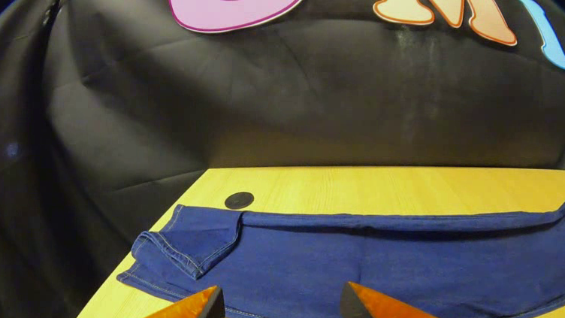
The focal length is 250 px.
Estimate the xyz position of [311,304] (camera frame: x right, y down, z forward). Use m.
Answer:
(0.029, 0.160, 0.193)

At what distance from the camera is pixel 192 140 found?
516 mm

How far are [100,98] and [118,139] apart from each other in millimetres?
134

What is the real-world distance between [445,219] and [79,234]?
89.7 cm

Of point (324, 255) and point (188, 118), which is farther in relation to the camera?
point (188, 118)

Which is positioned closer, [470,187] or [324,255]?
[324,255]

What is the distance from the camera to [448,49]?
12.75 inches

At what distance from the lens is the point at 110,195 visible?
0.548m

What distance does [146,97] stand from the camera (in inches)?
18.52

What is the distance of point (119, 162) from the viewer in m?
0.524

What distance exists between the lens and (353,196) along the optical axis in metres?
0.406

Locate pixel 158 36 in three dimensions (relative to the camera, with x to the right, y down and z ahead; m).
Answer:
(-0.259, -0.310, 0.404)

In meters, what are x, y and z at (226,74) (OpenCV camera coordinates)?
(-0.106, -0.188, 0.433)

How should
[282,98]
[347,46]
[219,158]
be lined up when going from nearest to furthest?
[347,46]
[282,98]
[219,158]

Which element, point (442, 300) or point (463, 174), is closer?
point (442, 300)

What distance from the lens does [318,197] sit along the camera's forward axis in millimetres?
416

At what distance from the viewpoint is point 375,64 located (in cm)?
37.7

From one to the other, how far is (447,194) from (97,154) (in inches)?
32.22

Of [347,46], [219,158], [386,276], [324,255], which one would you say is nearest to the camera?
[386,276]

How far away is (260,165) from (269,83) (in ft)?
0.687

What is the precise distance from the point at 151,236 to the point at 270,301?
0.649ft

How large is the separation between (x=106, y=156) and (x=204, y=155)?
0.931 ft

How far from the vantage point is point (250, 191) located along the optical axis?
0.462 metres
